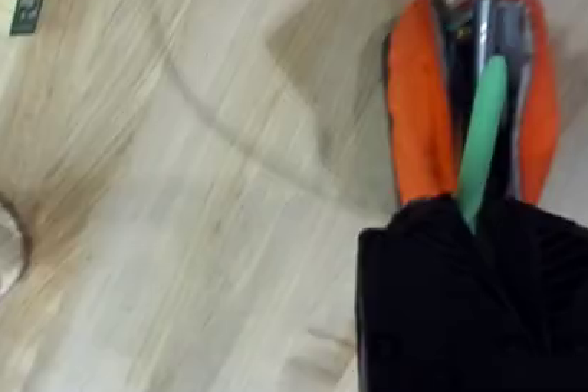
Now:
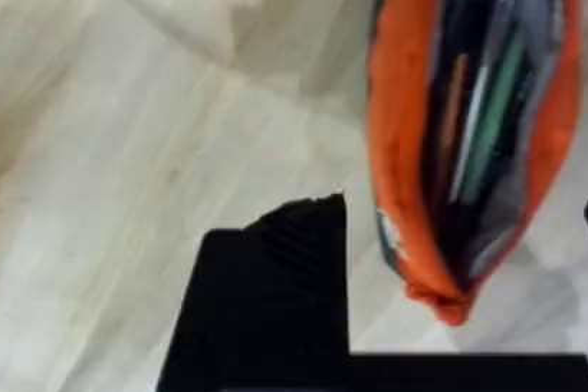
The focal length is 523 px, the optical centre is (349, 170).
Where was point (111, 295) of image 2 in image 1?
[165, 349]
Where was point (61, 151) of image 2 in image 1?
[125, 209]
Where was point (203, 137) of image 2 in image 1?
[244, 186]
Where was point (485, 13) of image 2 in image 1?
[472, 52]
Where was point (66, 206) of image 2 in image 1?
[128, 260]
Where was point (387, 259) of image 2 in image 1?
hidden
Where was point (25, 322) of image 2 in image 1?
[87, 382]
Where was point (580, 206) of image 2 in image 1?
out of view
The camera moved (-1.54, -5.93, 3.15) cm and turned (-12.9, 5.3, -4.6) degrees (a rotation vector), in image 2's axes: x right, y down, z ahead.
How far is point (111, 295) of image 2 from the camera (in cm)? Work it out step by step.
In image 1: (165, 349)
Lens distortion: small
With the camera's turn undone = (165, 349) rotated by (12.9, -5.3, 4.6) degrees = (110, 212)
Parallax in y = 212 - 295 = -83 px
Pixels from centre = 212 - 170 = 42 px
Depth = (focal length * move down - pixels from centre * move ahead) / parallax = (523 * (-5.93) - 42 * 3.15) / (-83) = (-3101.39 - 132.3) / (-83) = -3233.69 / (-83) = 39.0 cm
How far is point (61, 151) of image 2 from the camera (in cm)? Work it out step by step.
In image 1: (125, 209)
Lens distortion: small
With the camera's turn undone = (125, 209) rotated by (12.9, -5.3, 4.6) degrees = (64, 68)
Parallax in y = 68 - 151 = -83 px
Pixels from centre = 68 - 170 = -102 px
Depth = (focal length * move down - pixels from centre * move ahead) / parallax = (523 * (-5.93) - (-102) * 3.15) / (-83) = (-3101.39 - (-321.3)) / (-83) = -2780.09 / (-83) = 33.5 cm
